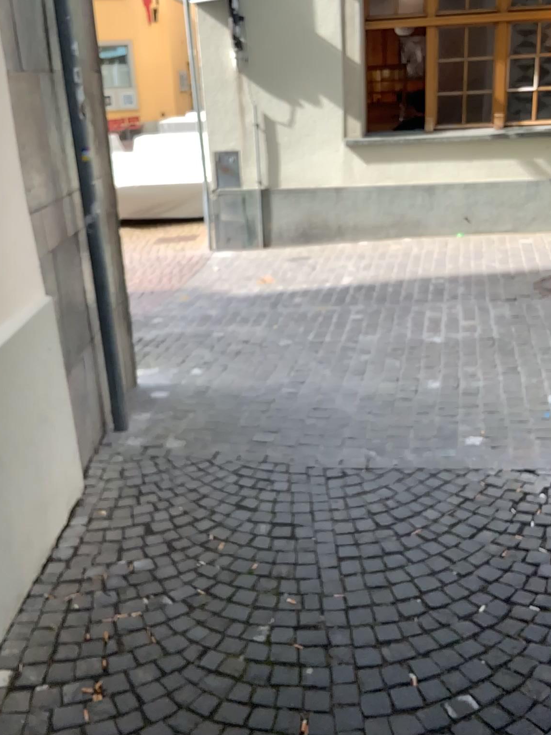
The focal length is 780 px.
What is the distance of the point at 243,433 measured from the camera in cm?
399

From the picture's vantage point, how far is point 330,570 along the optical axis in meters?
2.78

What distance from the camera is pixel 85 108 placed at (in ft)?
11.8

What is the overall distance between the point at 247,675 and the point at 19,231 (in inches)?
69.1

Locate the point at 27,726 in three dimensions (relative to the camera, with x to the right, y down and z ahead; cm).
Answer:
(-65, 94, 208)

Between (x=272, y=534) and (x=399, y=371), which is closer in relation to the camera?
(x=272, y=534)

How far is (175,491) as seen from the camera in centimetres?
340

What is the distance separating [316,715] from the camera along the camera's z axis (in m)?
2.11

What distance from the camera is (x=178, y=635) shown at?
8.01 feet

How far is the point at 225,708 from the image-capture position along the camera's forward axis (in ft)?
7.02

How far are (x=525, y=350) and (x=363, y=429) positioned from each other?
153 centimetres

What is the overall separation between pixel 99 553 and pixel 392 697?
4.11ft

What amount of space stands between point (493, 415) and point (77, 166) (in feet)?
7.85

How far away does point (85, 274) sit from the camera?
3.77m

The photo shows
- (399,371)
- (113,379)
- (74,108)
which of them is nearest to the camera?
(74,108)

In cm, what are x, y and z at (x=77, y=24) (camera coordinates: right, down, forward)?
(-87, -151, 342)

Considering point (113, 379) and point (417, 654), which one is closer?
point (417, 654)

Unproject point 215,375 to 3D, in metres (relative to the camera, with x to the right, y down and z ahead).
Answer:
(-0.38, 0.05, 4.85)

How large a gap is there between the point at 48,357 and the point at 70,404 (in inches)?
16.2

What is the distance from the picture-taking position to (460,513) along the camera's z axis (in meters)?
3.09

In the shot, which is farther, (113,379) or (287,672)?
(113,379)

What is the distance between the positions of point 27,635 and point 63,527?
70 cm

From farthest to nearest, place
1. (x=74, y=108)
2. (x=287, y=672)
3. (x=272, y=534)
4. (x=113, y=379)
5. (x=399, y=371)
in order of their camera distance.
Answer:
(x=399, y=371) > (x=113, y=379) > (x=74, y=108) > (x=272, y=534) > (x=287, y=672)
